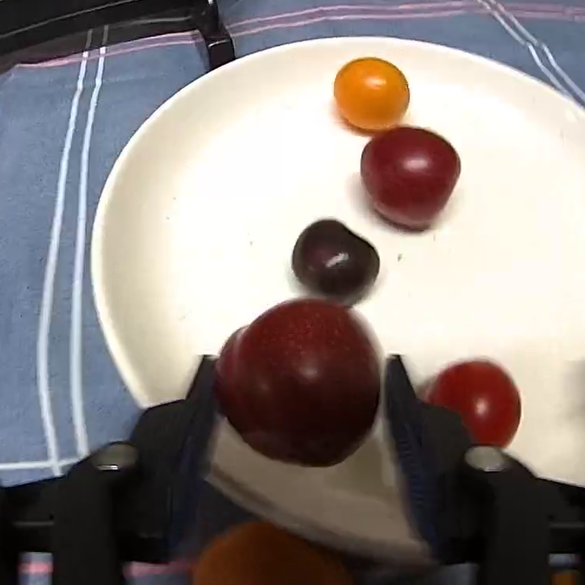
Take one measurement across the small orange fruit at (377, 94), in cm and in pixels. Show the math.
Physical size ~ 3.7 cm
Edges: (334, 94), (409, 94)
Apparent size = 409 - 334 = 75 px
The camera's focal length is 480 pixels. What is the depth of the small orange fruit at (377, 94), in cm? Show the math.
Depth = focal length * physical size / apparent size = 480 * 3.7 / 75 = 23.7 cm
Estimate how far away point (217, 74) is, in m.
0.227
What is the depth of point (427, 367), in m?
0.166
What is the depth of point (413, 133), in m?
0.187
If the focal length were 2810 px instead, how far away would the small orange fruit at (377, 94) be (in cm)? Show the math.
Depth = focal length * physical size / apparent size = 2810 * 3.7 / 75 = 138.6 cm
